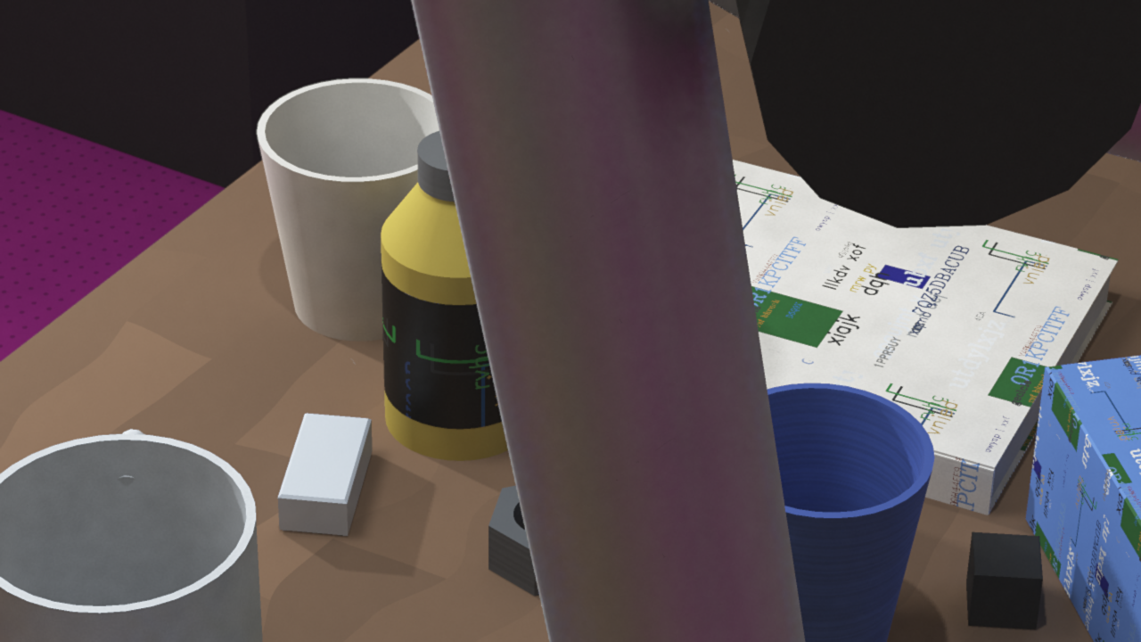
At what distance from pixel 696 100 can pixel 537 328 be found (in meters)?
0.062

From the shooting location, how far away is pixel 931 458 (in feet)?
3.317

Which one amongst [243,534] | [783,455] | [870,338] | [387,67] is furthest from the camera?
[387,67]

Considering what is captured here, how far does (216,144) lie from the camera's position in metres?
2.899

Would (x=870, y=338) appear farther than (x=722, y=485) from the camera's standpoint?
Yes

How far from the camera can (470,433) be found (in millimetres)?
1148

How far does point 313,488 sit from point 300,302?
0.128m

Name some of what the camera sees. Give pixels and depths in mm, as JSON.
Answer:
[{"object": "cube", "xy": [1004, 580], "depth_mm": 1067}, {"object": "block", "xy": [325, 474], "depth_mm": 1118}]

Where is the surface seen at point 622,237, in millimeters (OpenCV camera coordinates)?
(11, -17, 639)

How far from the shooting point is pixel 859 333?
1189 mm

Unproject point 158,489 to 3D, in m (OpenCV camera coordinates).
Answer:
(-0.136, 0.056, 1.010)

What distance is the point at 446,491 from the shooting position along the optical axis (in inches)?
44.83

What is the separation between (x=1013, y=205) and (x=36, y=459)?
18.32 inches

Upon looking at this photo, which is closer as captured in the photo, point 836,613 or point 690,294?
point 690,294

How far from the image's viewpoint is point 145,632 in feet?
3.070

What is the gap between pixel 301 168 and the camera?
4.024ft

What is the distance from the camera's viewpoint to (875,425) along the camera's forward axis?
3.417 feet

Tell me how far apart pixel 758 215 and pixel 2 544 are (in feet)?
1.285
